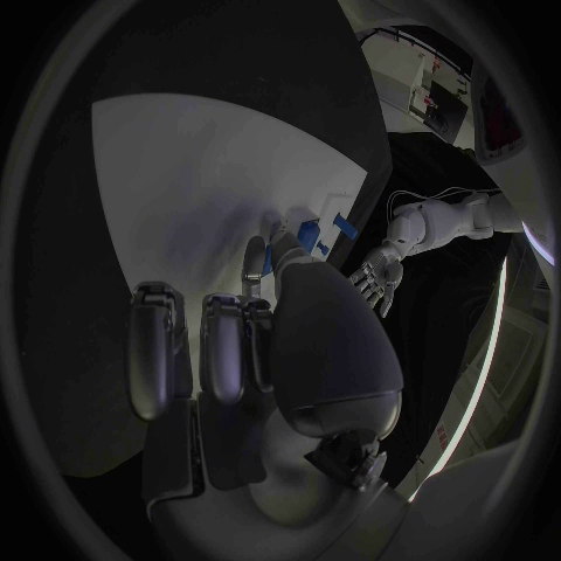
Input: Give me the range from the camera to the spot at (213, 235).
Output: around 10.5 centimeters
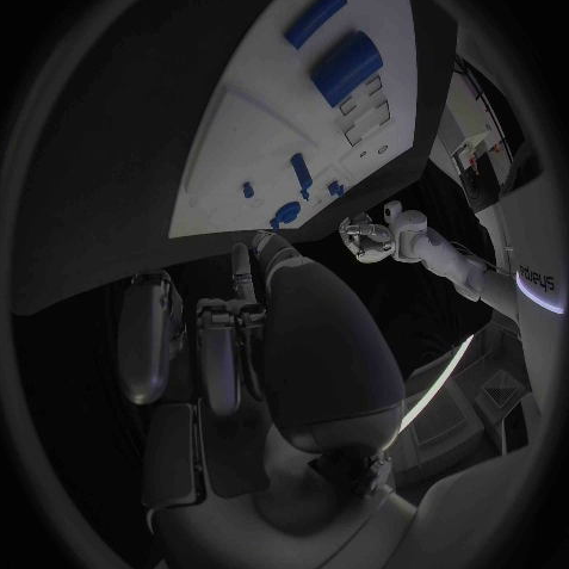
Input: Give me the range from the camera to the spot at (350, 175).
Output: around 29.9 centimeters
